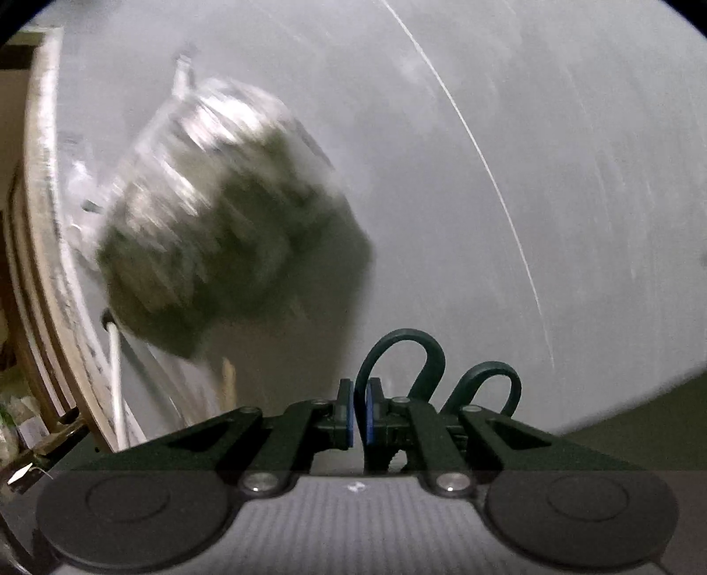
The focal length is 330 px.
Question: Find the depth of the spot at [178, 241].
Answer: approx. 24 cm

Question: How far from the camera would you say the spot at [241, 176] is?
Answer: approx. 23 cm

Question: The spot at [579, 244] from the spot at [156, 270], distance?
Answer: approx. 39 cm

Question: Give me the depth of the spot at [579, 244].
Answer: approx. 26 cm

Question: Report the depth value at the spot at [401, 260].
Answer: approx. 33 cm

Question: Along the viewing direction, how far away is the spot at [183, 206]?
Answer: approx. 23 cm

